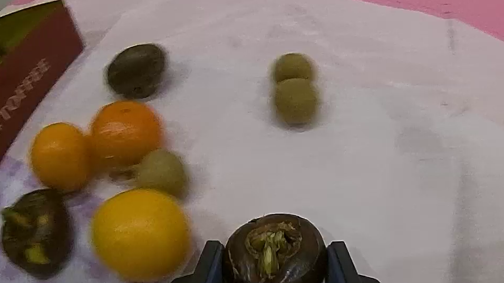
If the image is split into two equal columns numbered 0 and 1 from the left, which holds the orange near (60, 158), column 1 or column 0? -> Column 0
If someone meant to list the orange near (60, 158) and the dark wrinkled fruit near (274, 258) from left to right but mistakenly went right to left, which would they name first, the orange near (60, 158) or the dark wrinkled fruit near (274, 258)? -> The dark wrinkled fruit
